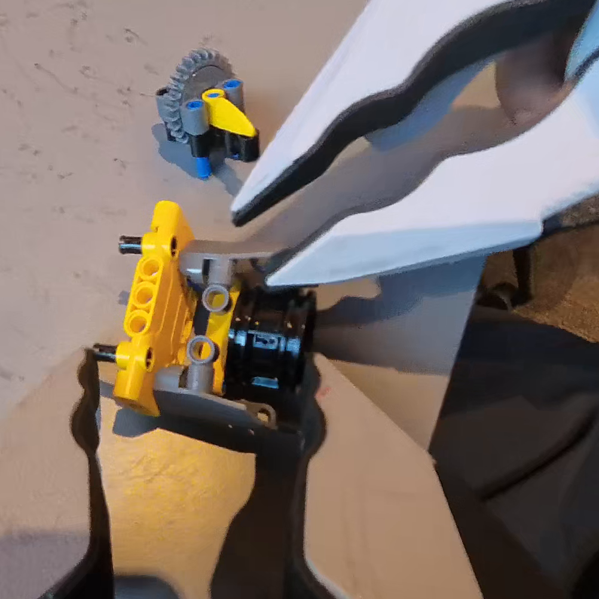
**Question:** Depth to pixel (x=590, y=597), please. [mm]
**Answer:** Roughly 245mm from the viewpoint.

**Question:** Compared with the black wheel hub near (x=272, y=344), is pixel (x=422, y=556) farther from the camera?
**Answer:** no

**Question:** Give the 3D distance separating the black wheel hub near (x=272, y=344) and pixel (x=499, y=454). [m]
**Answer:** I get 0.206m.

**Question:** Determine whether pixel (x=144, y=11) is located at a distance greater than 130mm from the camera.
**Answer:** yes

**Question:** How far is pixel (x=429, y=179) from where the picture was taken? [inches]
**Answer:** Roughly 5.0in from the viewpoint.

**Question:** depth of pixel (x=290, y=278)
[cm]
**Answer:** Estimated at 13.7cm.

